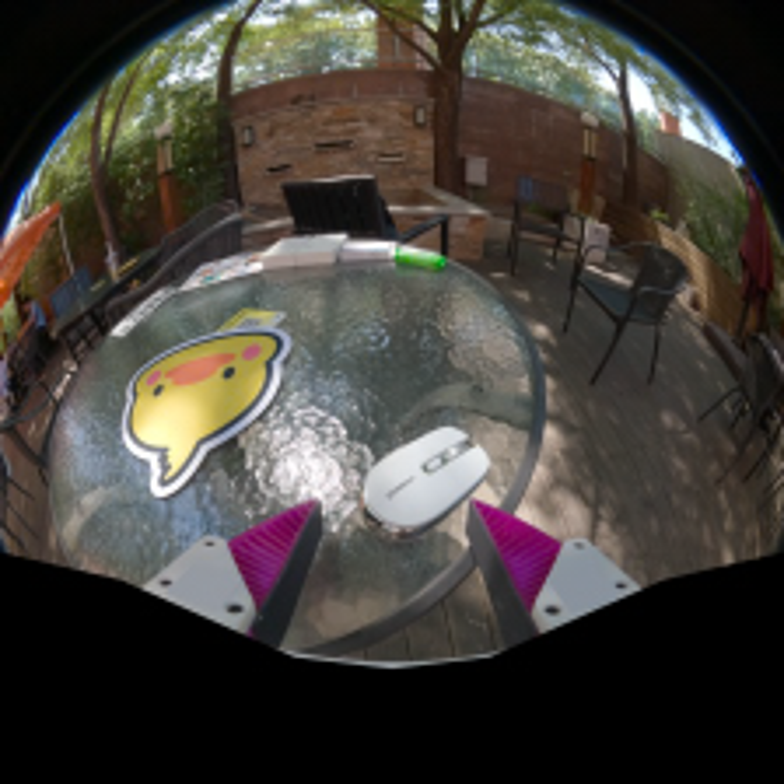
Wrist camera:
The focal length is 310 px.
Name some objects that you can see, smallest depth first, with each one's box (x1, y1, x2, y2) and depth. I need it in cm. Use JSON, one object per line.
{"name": "white computer mouse", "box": [364, 427, 490, 536], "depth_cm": 19.7}
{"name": "yellow duck mouse pad", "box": [122, 329, 290, 497], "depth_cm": 28.5}
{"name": "green marker", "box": [396, 245, 444, 270], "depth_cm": 51.6}
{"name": "white box", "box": [259, 234, 346, 270], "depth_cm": 52.5}
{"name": "black metal chair", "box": [105, 214, 242, 326], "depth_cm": 78.7}
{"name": "black metal chair", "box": [280, 175, 448, 256], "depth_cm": 90.3}
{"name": "black metal chair", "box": [508, 175, 584, 276], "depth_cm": 204.9}
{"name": "white box", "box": [466, 158, 486, 186], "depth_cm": 331.4}

